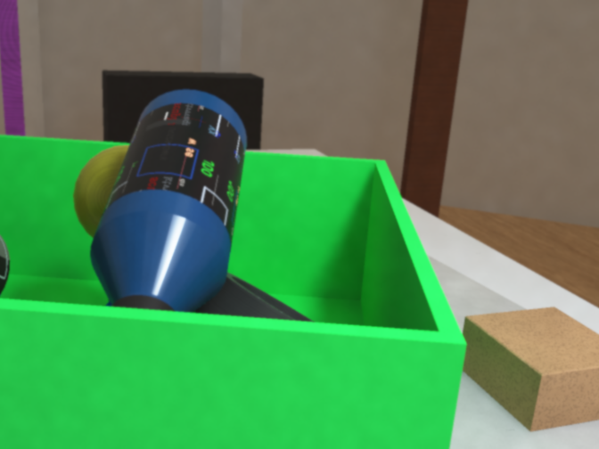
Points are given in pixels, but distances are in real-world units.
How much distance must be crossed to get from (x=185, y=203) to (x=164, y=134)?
0.055 meters

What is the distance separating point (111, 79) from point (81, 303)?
2.000 metres

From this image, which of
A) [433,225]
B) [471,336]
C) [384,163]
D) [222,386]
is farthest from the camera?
[433,225]

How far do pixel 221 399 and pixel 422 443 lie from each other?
0.079m

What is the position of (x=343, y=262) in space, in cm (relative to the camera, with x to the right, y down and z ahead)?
(3.6, 3.1, 55.0)

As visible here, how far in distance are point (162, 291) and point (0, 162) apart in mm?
317

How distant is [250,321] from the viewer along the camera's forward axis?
9.88 inches

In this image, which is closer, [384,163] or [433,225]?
[384,163]

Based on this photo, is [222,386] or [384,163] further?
[384,163]

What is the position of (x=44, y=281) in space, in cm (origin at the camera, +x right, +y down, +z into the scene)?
(-21.1, 4.7, 55.2)

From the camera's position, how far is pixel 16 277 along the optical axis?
554mm

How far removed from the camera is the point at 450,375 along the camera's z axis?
250 mm

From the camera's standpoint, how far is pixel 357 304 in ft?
1.812

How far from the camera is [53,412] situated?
259mm

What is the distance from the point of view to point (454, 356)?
0.813ft

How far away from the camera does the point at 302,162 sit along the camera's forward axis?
0.525 m

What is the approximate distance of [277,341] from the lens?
0.247 metres

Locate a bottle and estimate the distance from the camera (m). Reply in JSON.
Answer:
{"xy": [173, 206], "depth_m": 0.295}

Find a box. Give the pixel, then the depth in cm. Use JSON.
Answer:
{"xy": [548, 367], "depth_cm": 40.1}
